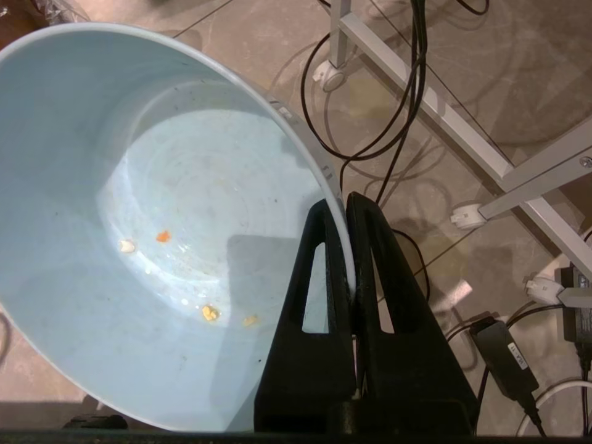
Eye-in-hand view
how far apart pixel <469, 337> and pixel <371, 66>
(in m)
approx. 0.490 m
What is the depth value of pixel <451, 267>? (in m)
approx. 0.633 m
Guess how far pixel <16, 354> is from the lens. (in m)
approx. 0.659 m
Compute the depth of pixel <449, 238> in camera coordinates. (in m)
approx. 0.642 m
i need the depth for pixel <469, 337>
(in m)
approx. 0.612 m
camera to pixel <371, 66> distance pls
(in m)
approx. 0.710 m
